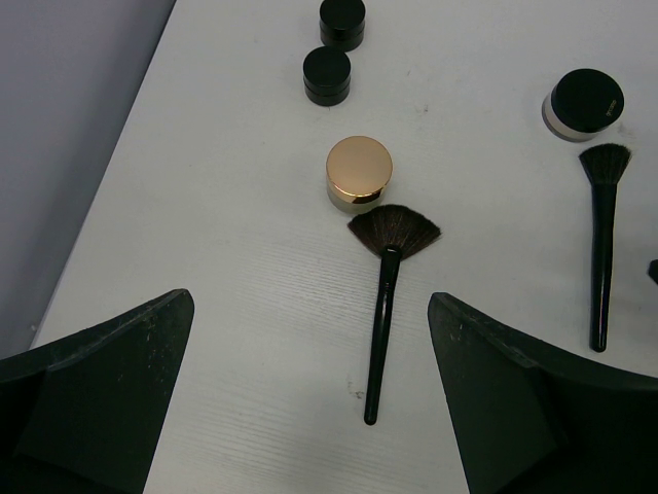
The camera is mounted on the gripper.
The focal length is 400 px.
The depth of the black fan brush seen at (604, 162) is 36.3 centimetres.
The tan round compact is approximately 5.2 centimetres in width.
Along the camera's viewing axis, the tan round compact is 33.0 centimetres out.
